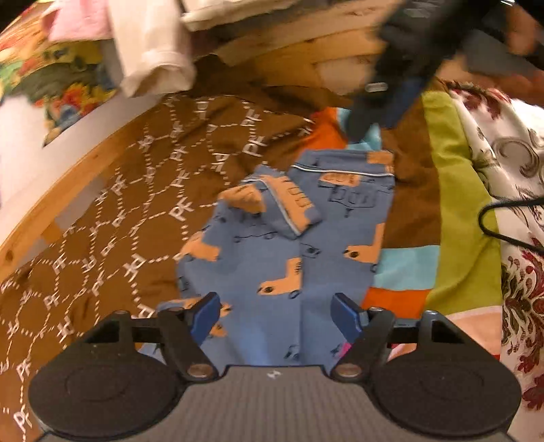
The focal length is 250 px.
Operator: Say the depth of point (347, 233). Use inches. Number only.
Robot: 9.4
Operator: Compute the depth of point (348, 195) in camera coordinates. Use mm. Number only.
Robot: 267
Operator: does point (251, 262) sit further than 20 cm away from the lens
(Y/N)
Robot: Y
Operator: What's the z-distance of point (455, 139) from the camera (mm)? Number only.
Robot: 237
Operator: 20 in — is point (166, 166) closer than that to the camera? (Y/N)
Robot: Y
